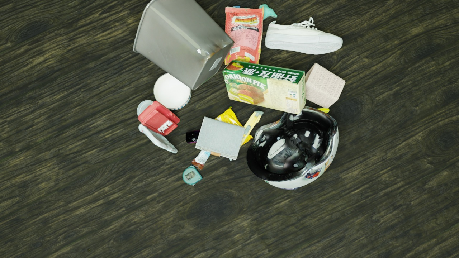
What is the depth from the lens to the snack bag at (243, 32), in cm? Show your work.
Opposite edges: (244, 8), (243, 60)
Real span parallel to the image plane ≈ 16.8 cm
Span in the image = √((244 − 243)² + (60 − 8)²) = 52 px
Focal length ≈ 330 px
Depth = focal length × real span ÷ span in the image = 330 × 16.8 ÷ 52 = 106.6 cm
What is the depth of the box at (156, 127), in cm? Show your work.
Opposite edges: (137, 112), (177, 150)
Real span parallel to the image plane ≈ 16.0 cm
Span in the image = √((177 − 137)² + (150 − 112)²) = 55 px
Depth = focal length × real span ÷ span in the image = 330 × 16.0 ÷ 55 = 96.0 cm
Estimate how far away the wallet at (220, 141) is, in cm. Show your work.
Opposite edges: (199, 133), (240, 145)
Real span parallel to the image plane ≈ 13.1 cm
Span in the image = √((240 − 199)² + (145 − 133)²) = 43 px
Depth = focal length × real span ÷ span in the image = 330 × 13.1 ÷ 43 = 100.5 cm
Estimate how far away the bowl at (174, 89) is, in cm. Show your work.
Opposite edges: (155, 81), (187, 103)
Real span parallel to the image plane ≈ 12.1 cm
Span in the image = √((187 − 155)² + (103 − 81)²) = 39 px
Depth = focal length × real span ÷ span in the image = 330 × 12.1 ÷ 39 = 102.4 cm
